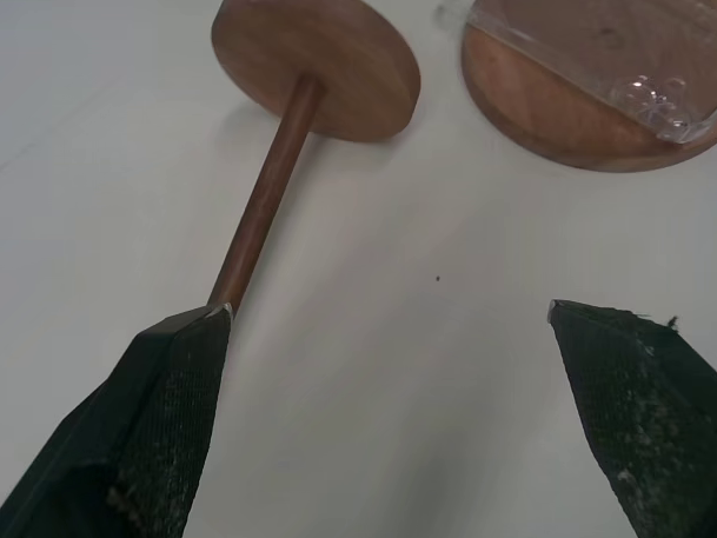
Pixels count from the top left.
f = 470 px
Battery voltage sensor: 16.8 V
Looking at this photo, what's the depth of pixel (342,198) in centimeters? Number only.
22.3
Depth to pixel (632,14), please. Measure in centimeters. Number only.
23.7
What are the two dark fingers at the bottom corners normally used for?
They are used to grip and hold objects.
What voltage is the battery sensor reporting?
16.8 V
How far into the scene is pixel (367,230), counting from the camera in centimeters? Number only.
21.6
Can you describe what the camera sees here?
A brown wooden rod fixed to a round wooden disc lies on a white surface. Another round wooden piece with clear plastic on it is at the top right. Two dark gripper fingers reach in from the bottom corners.
